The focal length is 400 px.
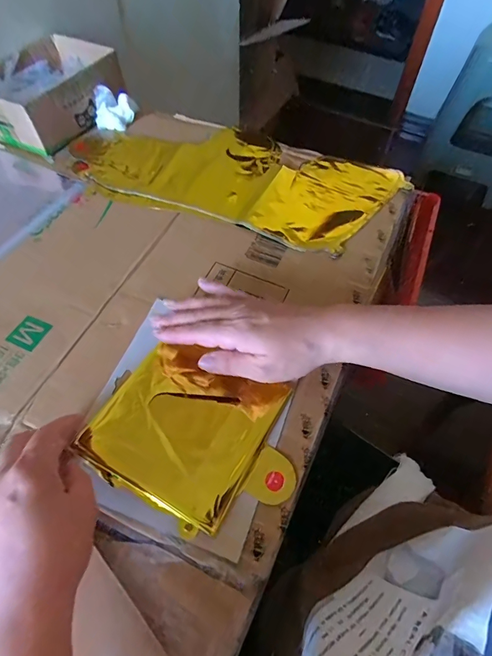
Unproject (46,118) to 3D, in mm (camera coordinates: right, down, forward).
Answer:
(-268, -281, 533)

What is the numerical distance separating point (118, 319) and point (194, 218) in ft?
0.519

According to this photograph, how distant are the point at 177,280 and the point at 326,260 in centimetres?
17.1

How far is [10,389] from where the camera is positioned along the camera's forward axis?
0.363 m

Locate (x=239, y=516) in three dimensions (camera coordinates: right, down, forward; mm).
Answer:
(-5, 147, 310)

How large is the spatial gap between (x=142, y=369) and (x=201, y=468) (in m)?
0.107

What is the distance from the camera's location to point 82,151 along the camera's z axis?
559mm

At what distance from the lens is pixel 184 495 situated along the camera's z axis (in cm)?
31.2

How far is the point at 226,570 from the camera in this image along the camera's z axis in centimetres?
29.4

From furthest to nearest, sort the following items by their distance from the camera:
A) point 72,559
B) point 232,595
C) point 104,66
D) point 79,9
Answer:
point 79,9 > point 104,66 > point 232,595 > point 72,559

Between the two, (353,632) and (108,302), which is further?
(108,302)

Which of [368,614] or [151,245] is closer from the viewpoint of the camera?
[368,614]

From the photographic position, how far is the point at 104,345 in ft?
1.273

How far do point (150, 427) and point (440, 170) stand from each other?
81.76 inches

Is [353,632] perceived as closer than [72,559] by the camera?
No

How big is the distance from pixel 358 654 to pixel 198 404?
21.4 centimetres

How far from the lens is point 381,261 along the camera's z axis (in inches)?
18.17

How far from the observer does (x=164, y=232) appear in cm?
46.4

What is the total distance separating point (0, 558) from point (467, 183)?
223.4cm

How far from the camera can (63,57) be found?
2.053 feet

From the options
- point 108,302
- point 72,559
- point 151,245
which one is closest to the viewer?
point 72,559

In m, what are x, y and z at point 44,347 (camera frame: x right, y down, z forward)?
(-0.197, 0.019, 0.387)

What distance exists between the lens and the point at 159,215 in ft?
1.577
